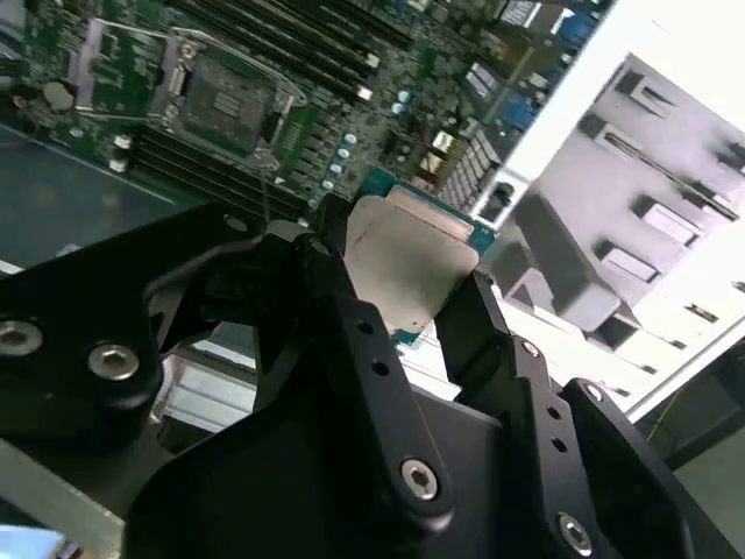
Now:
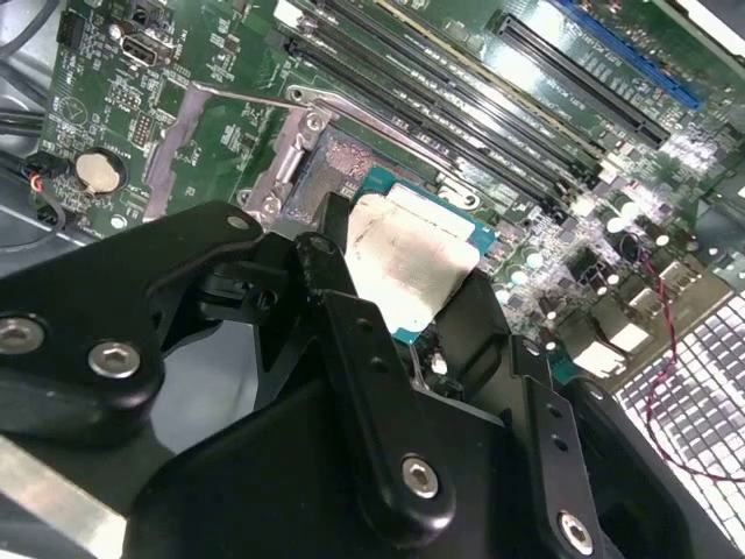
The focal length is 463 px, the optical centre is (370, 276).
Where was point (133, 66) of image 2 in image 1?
[73, 22]
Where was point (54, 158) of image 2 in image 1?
[30, 89]
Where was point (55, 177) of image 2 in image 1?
[31, 100]
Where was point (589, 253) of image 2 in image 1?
[392, 134]
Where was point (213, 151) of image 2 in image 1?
[131, 77]
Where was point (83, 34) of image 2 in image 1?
[39, 2]
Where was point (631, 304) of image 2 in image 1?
[423, 168]
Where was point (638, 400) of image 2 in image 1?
hidden
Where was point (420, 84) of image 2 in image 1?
[251, 21]
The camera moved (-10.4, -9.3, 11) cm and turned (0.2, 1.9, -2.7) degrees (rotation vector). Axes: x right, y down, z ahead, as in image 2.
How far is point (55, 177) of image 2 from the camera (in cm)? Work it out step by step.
Same point in image 1: (31, 100)
Lens distortion: small
Without the rotation = (31, 100) rotated by (-0.2, -1.9, 2.7) degrees = (16, 81)
Shift in y = 81 - 177 = -96 px
Pixels from centre = 81 - 276 = -195 px
Depth = (focal length × move down - pixels from centre × move ahead) / shift = (463 × (-9.3) - (-195) × 11) / (-96) = (-4305.9 - (-2145)) / (-96) = -2160.9 / (-96) = 22.5 cm
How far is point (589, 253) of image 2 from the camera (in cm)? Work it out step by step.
Same point in image 1: (392, 134)
Lens distortion: small
Without the rotation = (392, 134) rotated by (-0.2, -1.9, 2.7) degrees = (383, 137)
Shift in x = 383 - 589 = -206 px
Pixels from centre = 383 - 370 = 13 px
Depth = (focal length × move right - pixels from centre × move ahead) / shift = (463 × (-10.4) - 13 × 11) / (-206) = (-4815.2 - 143) / (-206) = -4958.2 / (-206) = 24.1 cm
